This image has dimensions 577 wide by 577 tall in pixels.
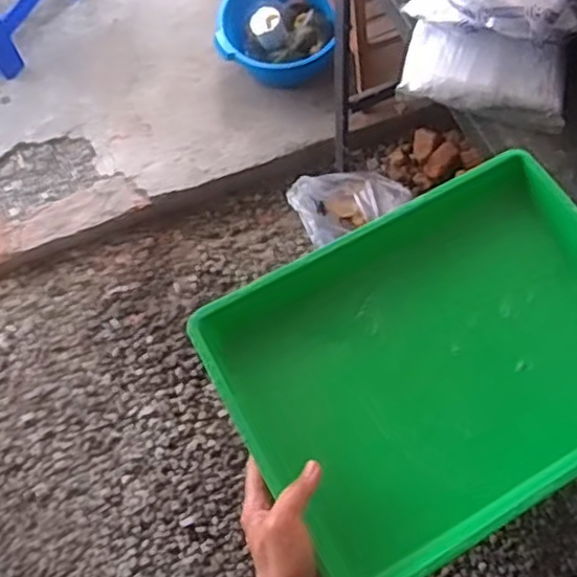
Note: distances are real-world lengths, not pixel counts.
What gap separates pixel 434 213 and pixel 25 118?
55.75 inches

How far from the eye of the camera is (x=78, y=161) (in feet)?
5.878

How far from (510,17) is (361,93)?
0.700m

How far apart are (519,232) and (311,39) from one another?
1.211 m

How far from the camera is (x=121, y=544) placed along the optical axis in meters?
1.465

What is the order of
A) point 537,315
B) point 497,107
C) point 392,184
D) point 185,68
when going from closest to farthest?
1. point 537,315
2. point 497,107
3. point 392,184
4. point 185,68

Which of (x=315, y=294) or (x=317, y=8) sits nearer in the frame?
(x=315, y=294)

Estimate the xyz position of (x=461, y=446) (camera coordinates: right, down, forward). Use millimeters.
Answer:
(168, 153, 678)

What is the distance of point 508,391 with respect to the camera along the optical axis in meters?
0.680

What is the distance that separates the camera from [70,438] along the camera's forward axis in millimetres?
1579

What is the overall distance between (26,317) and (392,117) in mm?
965

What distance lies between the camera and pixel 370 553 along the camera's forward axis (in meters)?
0.640

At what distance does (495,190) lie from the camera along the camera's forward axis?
712 mm

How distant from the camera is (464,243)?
2.291 ft

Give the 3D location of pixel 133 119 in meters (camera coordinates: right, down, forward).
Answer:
(-0.372, -0.405, 1.799)

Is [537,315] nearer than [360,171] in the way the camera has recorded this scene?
Yes

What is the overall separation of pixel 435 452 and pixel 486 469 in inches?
2.03

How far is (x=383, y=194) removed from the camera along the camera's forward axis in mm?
1641

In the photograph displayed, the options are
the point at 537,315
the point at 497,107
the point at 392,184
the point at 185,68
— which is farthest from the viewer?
the point at 185,68

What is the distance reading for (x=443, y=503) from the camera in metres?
0.666

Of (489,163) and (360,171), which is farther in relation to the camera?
(360,171)

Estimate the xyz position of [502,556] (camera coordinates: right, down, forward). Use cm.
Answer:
(42.6, 53.4, 137.5)

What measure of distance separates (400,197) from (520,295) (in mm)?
980
